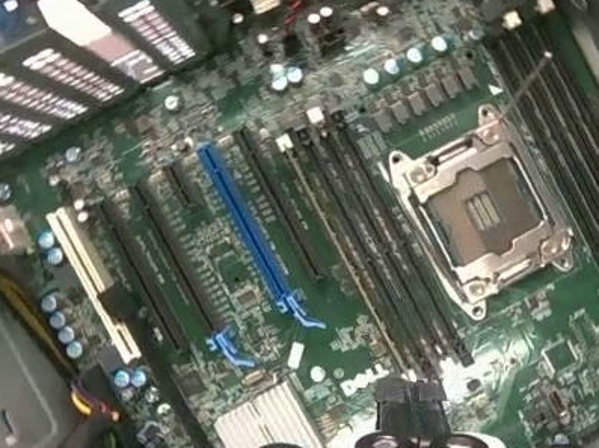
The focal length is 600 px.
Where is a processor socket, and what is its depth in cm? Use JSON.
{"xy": [476, 195], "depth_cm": 32.6}
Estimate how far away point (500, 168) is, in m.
0.326
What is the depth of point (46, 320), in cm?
30.6
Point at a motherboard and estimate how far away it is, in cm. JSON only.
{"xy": [396, 186], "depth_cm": 32.3}
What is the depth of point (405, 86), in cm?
32.4
